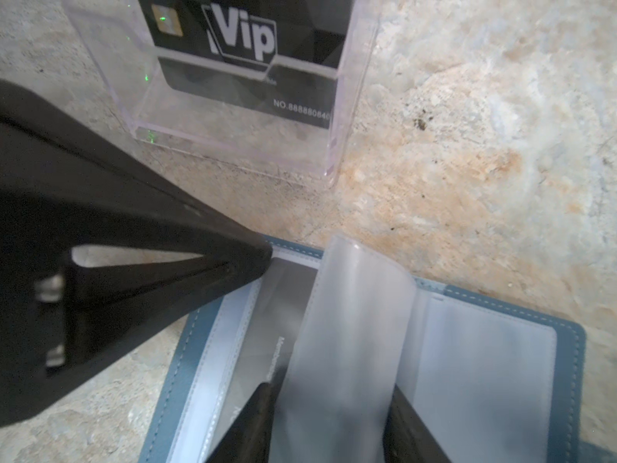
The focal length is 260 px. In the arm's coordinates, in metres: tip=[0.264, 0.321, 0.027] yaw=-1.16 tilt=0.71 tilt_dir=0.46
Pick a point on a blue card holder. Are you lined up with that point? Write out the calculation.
Blue card holder: pixel (570, 337)
Spot straight below the gripper: (321, 388)
Gap right in the image ≈ 0.101 m
Gap up in the image ≈ 0.018 m
Image right, in the arm's axes = (cos(yaw), sin(yaw)) = (cos(-1.16), sin(-1.16)) = (0.399, -0.917)
Image up, in the arm's axes = (-sin(yaw), cos(yaw)) = (0.917, 0.399)
Move = gap right × image right + gap up × image up = 0.101 × (0.399, -0.917) + 0.018 × (0.917, 0.399) = (0.057, -0.085) m
New position = tip + move = (0.264, 0.321) + (0.057, -0.085) = (0.321, 0.236) m
Length of the move = √(0.057² + (-0.085)²) = 0.102 m
Lined up (within 0.02 m)? 0.102 ≥ 0.02, so no
